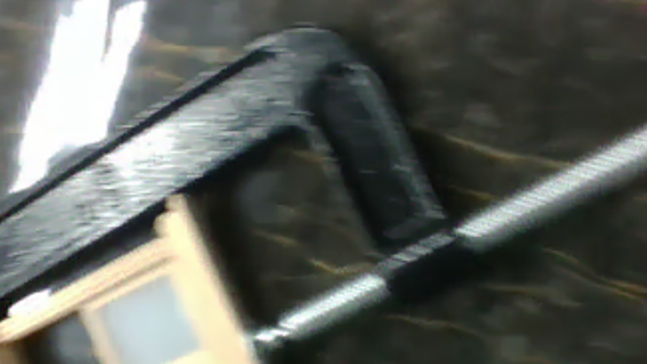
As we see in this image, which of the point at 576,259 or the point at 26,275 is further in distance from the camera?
the point at 26,275

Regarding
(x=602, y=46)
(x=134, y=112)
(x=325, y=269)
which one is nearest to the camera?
(x=602, y=46)

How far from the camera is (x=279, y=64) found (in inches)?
15.53

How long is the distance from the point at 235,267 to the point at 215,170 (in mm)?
47

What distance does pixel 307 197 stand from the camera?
1.319 feet

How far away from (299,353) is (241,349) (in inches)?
1.09

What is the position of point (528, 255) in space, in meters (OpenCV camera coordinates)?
(0.082, 0.030, 0.370)

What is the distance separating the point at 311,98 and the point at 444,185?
0.067 m

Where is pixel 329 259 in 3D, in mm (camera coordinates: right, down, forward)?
(3, 35, 399)

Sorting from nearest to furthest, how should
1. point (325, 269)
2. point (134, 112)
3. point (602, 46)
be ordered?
point (602, 46) < point (325, 269) < point (134, 112)

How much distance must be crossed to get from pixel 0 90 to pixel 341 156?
0.195 meters

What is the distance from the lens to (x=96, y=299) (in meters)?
0.435

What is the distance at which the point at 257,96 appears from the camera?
1.303 feet

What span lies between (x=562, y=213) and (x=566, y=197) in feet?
0.049

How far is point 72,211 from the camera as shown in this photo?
1.421ft

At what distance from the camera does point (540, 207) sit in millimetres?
353

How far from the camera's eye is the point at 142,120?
41.8cm

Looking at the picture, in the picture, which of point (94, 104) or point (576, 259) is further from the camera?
point (94, 104)

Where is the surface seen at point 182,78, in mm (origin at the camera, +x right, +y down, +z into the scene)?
(-67, -49, 423)

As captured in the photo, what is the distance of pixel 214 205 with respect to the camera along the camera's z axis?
16.48 inches

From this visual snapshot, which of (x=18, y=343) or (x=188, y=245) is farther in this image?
(x=18, y=343)

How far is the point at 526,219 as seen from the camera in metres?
0.354
